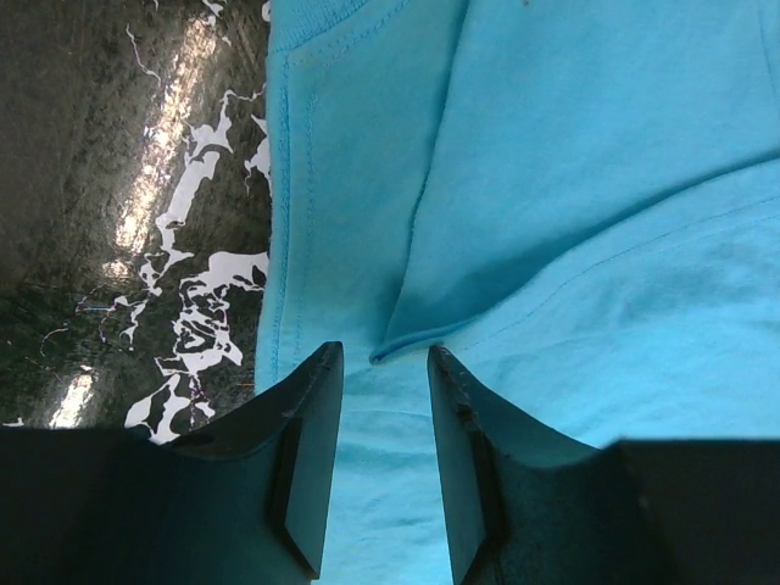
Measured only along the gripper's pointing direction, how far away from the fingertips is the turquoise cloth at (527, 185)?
about 3.8 centimeters
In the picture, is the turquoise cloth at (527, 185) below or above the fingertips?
above
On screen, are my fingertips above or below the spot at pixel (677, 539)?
above
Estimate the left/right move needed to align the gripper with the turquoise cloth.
right by 4.3 centimeters
